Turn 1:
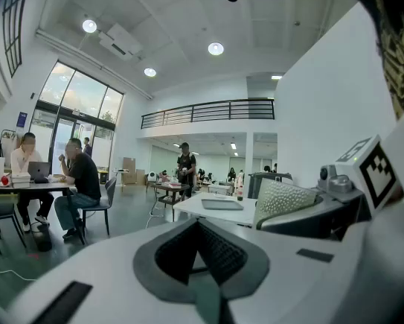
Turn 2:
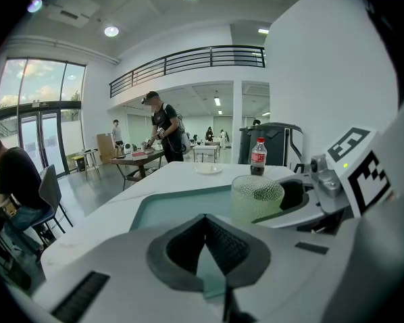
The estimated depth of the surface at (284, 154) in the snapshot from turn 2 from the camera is 103 centimetres.
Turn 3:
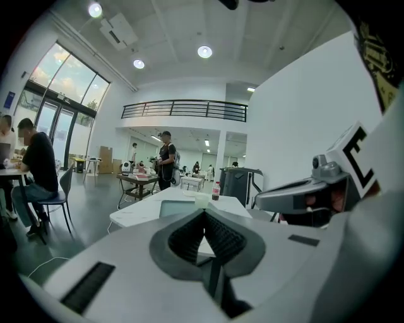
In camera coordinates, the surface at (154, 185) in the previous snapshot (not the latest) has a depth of 35 centimetres.
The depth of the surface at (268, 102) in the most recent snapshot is 169 centimetres.
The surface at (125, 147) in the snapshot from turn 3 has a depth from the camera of 461 centimetres.
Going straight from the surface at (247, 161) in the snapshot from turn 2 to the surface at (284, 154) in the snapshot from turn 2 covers 91 centimetres.
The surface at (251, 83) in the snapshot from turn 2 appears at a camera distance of 218 centimetres.
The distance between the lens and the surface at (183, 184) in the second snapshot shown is 36 centimetres.
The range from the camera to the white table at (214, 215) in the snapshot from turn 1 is 71 centimetres.
